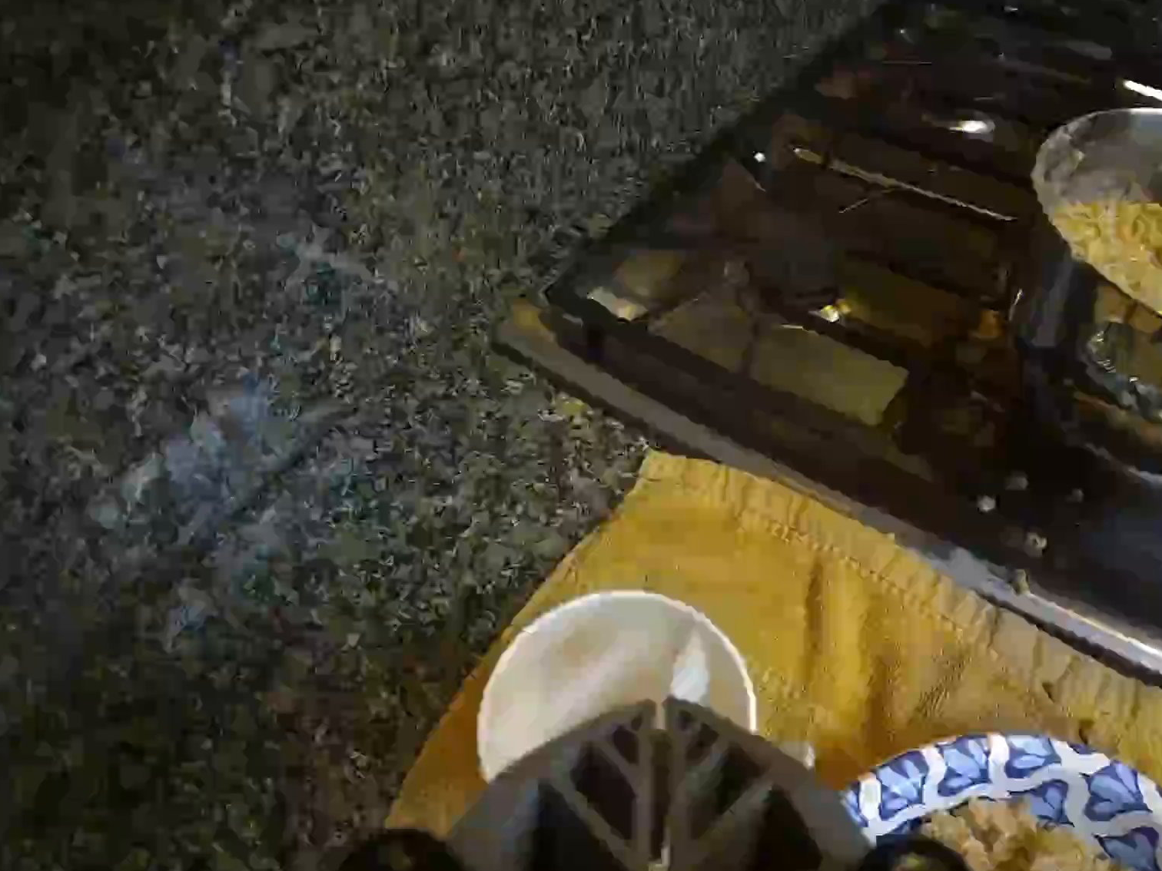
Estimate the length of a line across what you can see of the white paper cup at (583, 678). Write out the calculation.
True size ≈ 8.3 cm
Opposite edges: (482, 698), (736, 649)
Size in pixels = √((736 - 482)² + (698 - 649)²) = 259 px
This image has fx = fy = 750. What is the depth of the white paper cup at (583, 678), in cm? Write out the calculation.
Depth = focal length · true size / size in pixels = 750 · 8.3 / 259 = 24.0 cm
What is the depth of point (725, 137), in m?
0.564
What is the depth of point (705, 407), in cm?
43.6
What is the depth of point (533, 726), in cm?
25.4
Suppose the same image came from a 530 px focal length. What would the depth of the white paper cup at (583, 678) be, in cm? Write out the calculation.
Depth = focal length · true size / size in pixels = 530 · 8.3 / 259 = 17.0 cm
